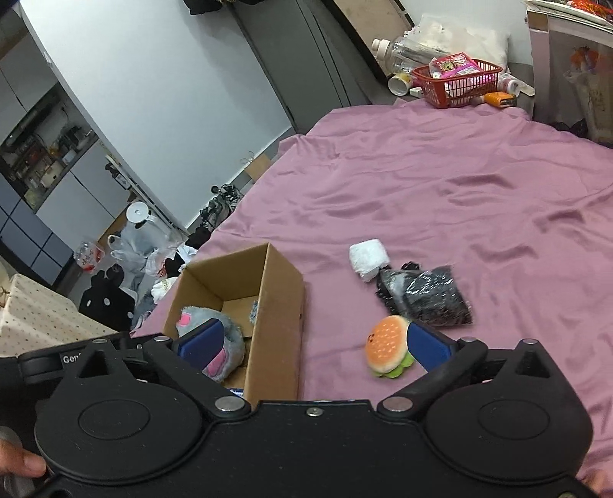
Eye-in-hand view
- Find the distance between the plush burger and the camera. Measure in centimetres. Tell me briefly.
- Roughly 24.8 cm.
- Quick one: depth of the point at (471,86) in centimetres? Tell me briefly.
- Maybe 47.5 cm.
- Is the point at (380,85) nearer to the point the photo was taken from than the point at (329,136)? (Y/N)
- N
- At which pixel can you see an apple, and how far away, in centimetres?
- This photo doesn't show any apple.
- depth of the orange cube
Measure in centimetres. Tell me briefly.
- I don't see an orange cube.
- Where in the image do you see the bedsheet, and how far from the camera (in centimetres)?
- (421,184), 39.4 cm
